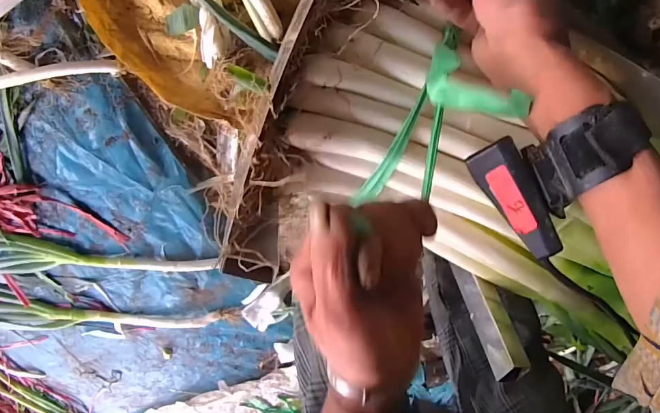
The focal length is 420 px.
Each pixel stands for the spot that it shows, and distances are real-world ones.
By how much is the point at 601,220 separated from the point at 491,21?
12.1cm

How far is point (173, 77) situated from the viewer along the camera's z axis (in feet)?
1.832

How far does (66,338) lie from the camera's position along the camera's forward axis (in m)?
0.850

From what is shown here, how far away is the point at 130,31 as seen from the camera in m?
0.507

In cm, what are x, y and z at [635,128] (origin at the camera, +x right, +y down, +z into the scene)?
(13.8, -3.7, 15.3)

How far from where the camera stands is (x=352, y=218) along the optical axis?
204mm

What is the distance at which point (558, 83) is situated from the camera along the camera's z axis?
178 mm

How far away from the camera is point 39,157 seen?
1.938 ft

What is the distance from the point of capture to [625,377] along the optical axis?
0.161m

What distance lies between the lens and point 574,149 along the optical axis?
17.1 centimetres

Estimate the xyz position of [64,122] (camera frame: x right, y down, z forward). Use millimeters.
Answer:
(-431, -131, 564)

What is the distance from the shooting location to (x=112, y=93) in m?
0.552

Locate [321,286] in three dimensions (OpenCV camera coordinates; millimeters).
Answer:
(-4, 37, 194)

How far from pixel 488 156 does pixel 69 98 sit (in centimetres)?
60.9

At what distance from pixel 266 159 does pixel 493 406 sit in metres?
0.395
